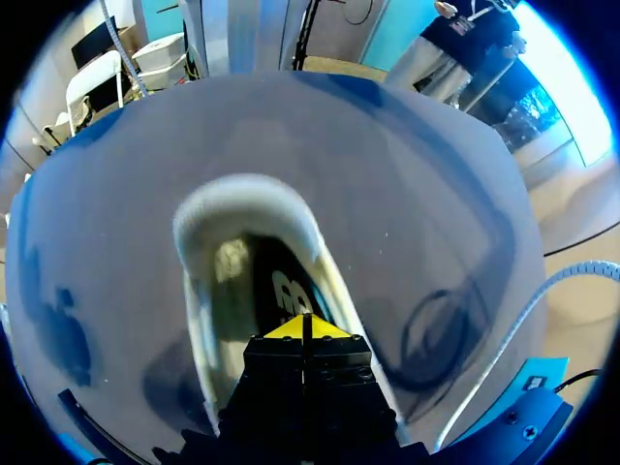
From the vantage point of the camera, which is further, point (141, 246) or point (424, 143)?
point (424, 143)

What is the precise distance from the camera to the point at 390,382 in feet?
0.506

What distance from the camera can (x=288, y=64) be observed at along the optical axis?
52.9cm

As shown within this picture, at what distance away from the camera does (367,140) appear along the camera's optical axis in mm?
223

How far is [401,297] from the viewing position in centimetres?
17.9

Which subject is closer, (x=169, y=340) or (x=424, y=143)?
(x=169, y=340)

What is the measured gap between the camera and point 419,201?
8.44 inches

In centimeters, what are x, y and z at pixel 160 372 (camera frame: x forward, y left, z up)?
(11.9, 13.6, -12.5)

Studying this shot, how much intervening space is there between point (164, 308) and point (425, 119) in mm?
446

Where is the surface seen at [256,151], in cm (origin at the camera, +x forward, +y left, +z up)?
(19.2, 5.3, 8.7)

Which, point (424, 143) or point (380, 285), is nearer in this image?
point (380, 285)

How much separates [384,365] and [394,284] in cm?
8.2

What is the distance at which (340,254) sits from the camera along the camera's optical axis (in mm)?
179

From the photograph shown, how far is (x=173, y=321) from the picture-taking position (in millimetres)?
138

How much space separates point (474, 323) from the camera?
0.188 m

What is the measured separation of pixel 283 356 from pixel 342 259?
0.121 m

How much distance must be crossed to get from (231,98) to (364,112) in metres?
0.182
